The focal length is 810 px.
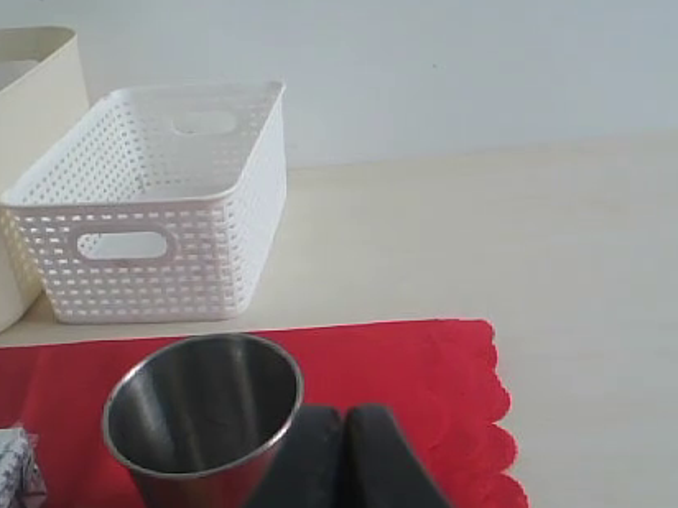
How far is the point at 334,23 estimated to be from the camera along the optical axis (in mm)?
639

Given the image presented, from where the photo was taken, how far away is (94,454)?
40.4cm

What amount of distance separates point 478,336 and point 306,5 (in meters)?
0.318

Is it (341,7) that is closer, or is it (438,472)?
(438,472)

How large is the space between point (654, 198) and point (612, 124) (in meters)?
0.114

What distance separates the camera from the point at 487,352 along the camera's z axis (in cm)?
44.2

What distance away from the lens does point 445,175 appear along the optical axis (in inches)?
26.05

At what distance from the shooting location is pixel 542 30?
0.644 meters

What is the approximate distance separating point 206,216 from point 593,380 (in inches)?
9.01

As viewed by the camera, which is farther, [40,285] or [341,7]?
[341,7]

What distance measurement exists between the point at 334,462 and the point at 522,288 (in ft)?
1.399

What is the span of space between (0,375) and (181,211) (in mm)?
135

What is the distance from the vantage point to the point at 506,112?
0.682 metres

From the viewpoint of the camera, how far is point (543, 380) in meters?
0.432

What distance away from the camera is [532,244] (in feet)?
1.820

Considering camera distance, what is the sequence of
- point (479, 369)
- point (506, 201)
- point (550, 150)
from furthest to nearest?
point (550, 150) > point (506, 201) > point (479, 369)

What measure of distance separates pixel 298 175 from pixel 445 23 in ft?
0.562

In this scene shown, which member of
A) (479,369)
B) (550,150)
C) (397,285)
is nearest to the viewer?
(479,369)

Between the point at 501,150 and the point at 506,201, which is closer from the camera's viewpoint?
the point at 506,201

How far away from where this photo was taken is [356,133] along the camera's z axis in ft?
2.264

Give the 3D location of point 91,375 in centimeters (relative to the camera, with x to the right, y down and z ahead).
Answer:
(-13.6, 6.7, 44.8)

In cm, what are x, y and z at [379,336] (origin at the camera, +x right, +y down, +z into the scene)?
(2.3, 4.6, 45.4)

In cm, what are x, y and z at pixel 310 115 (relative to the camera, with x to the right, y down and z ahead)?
(-2.4, -11.6, 68.0)
